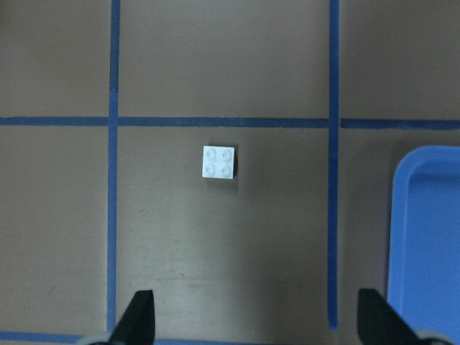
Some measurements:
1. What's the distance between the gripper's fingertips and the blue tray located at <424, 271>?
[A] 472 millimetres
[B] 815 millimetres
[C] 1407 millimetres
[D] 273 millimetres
[D]
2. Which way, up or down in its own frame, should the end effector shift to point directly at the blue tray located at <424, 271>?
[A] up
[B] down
[B]
